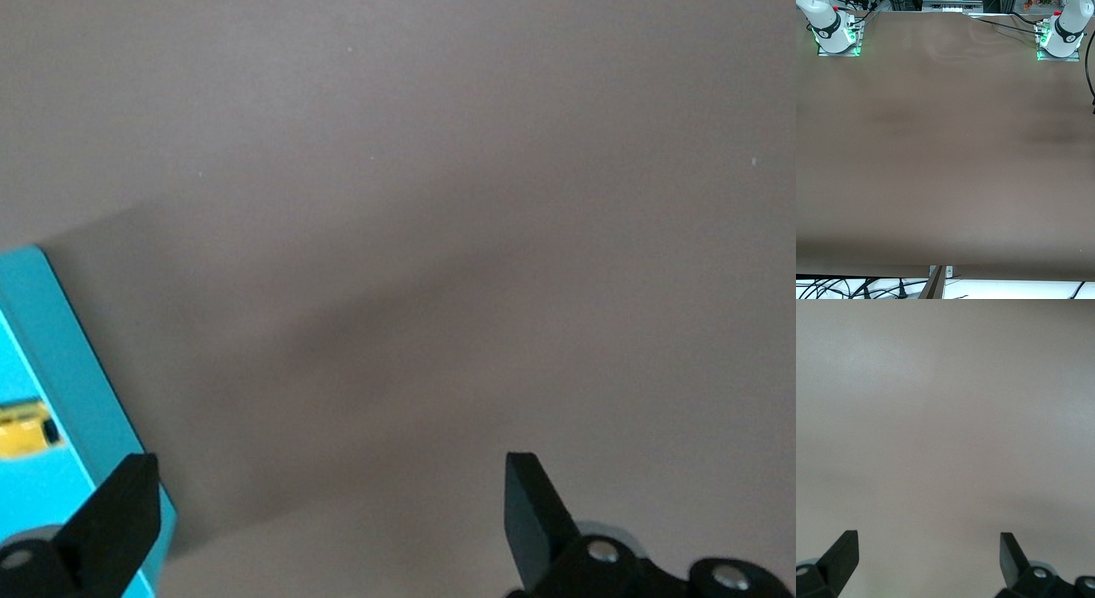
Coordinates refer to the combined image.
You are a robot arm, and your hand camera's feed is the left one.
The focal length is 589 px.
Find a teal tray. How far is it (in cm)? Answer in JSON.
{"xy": [61, 327], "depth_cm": 49.8}
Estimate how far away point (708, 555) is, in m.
0.61
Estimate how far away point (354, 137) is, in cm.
50.6
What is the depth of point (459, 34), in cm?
48.9
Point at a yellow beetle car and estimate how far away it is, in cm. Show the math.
Location: (10, 431)
Endpoints: (7, 403), (19, 458)
Span in pixels = √((19 − 7)² + (458 − 403)²) = 56 px
Real span ≈ 5.1 cm
Distance = focal length × real span / span in pixels = 589 × 5.1 / 56 = 53.6 cm
